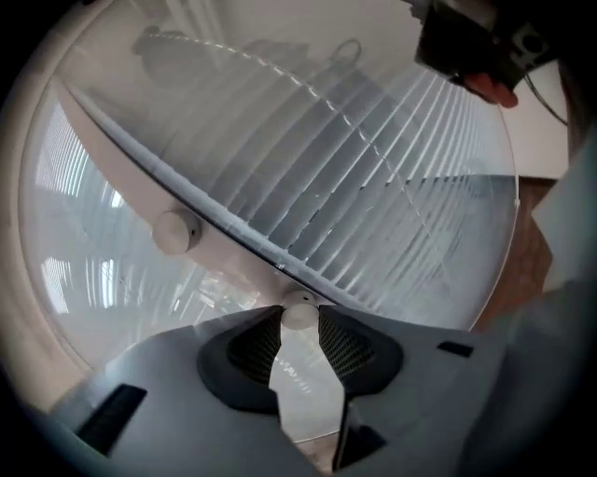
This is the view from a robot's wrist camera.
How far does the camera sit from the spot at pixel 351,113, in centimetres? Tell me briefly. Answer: 10.8cm from the camera.
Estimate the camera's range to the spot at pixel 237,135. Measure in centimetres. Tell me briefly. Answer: The camera is 10.1cm from the spot at pixel 237,135.
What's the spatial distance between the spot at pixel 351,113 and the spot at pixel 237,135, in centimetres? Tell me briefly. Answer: ~11.2cm
